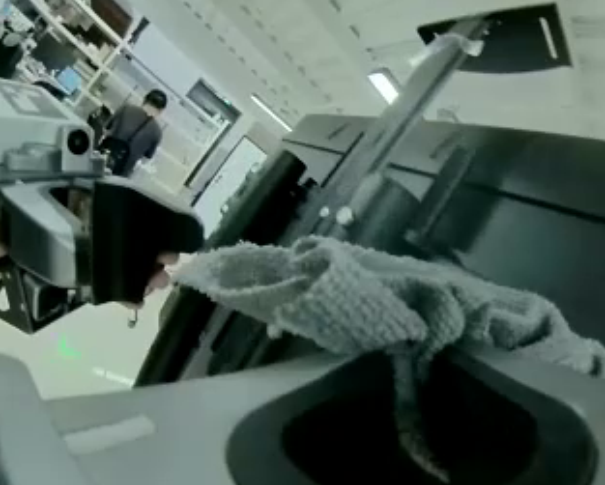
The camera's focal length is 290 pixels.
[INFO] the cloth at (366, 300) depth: 9.2 cm.
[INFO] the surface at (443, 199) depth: 26.9 cm.
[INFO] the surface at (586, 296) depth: 15.4 cm.
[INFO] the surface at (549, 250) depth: 19.3 cm.
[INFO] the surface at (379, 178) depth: 20.8 cm.
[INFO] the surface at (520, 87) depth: 129.2 cm.
